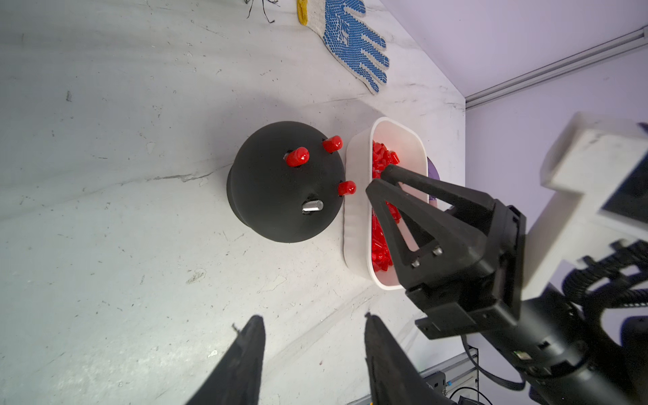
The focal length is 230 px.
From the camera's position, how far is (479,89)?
73.0 centimetres

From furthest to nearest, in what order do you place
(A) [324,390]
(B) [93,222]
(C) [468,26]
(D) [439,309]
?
(C) [468,26], (A) [324,390], (B) [93,222], (D) [439,309]

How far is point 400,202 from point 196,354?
24.6 cm

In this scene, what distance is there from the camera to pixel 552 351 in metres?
0.138

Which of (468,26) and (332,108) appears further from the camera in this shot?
(468,26)

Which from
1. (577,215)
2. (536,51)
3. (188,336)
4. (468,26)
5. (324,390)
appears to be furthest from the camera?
(536,51)

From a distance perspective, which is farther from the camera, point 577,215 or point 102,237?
point 102,237

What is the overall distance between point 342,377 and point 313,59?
1.518 feet

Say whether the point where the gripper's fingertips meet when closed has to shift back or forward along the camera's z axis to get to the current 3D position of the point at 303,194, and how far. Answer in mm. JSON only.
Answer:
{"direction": "forward", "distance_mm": 96}

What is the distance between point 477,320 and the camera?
0.131 metres

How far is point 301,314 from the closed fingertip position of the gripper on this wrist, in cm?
23.8

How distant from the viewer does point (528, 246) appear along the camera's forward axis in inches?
5.89

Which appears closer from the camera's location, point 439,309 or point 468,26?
point 439,309

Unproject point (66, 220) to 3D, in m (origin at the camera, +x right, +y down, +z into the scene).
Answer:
(-0.206, 0.016, 0.185)

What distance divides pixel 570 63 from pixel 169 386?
39.48 inches

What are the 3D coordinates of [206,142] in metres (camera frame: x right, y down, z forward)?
(-0.125, -0.060, 0.254)

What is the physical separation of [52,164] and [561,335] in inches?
14.93

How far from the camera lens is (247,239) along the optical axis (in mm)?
274

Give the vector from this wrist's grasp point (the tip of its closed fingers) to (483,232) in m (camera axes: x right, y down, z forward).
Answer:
(0.111, -0.030, 0.058)

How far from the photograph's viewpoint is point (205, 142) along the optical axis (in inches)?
9.98

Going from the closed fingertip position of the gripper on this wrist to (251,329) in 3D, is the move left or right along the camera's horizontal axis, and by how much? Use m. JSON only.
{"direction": "left", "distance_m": 0.025}

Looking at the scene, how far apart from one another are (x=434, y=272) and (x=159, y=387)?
264 mm

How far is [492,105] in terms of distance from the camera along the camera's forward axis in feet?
2.384

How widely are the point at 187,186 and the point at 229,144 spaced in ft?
0.213

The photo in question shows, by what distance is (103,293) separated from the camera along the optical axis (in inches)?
7.67

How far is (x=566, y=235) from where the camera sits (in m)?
0.119

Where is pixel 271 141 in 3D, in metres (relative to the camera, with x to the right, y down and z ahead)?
(-0.040, -0.047, 0.196)
